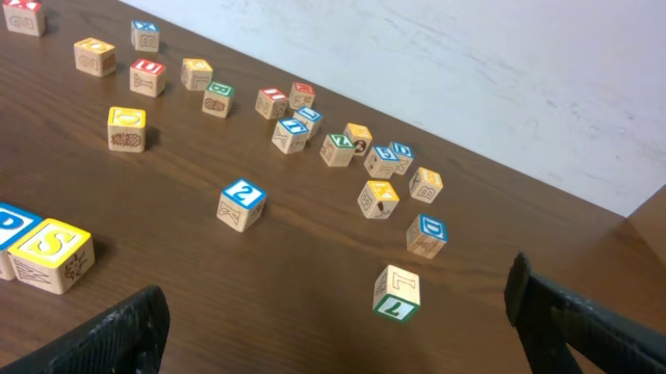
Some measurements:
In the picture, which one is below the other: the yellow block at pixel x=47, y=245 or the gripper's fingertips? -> The gripper's fingertips
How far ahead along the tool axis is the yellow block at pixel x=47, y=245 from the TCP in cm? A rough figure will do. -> Approximately 10 cm
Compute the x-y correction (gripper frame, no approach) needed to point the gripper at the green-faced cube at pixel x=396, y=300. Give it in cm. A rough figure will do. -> 5 cm right and 13 cm down
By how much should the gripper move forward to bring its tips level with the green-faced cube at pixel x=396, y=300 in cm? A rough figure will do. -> Approximately 14 cm
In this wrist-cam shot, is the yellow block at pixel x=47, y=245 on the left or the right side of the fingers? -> Left
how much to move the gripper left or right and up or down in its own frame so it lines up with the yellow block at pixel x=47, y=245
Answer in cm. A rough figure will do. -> 17 cm left and 5 cm down
